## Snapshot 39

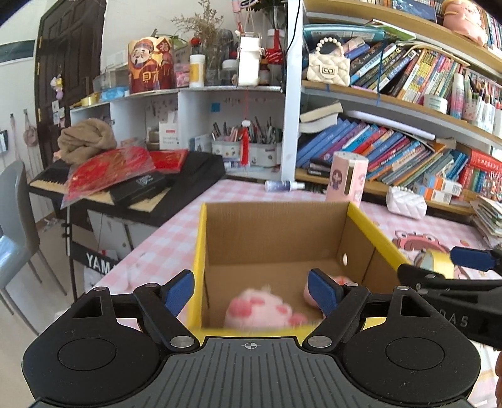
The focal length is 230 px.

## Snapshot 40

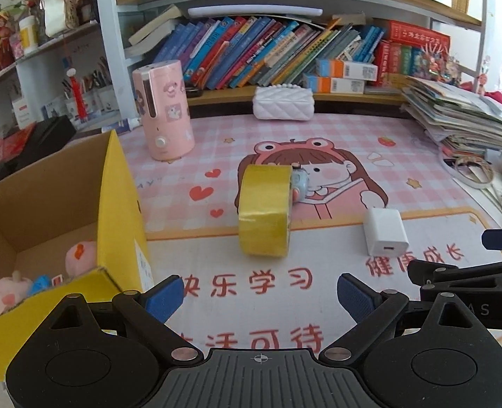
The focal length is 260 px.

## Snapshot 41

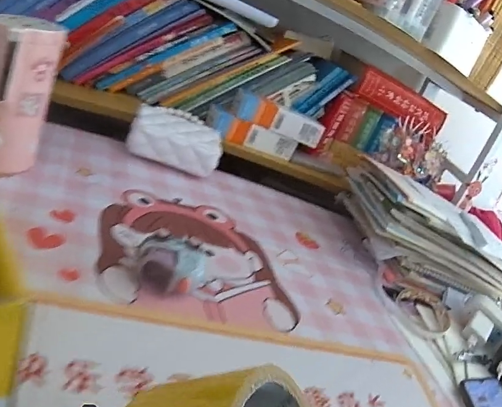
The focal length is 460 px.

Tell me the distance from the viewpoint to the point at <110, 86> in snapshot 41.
70.1 centimeters
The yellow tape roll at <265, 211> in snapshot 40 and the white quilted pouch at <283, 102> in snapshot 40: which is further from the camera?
the white quilted pouch
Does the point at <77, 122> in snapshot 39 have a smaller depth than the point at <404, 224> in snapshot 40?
no
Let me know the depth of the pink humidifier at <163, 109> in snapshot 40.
37.9 centimeters
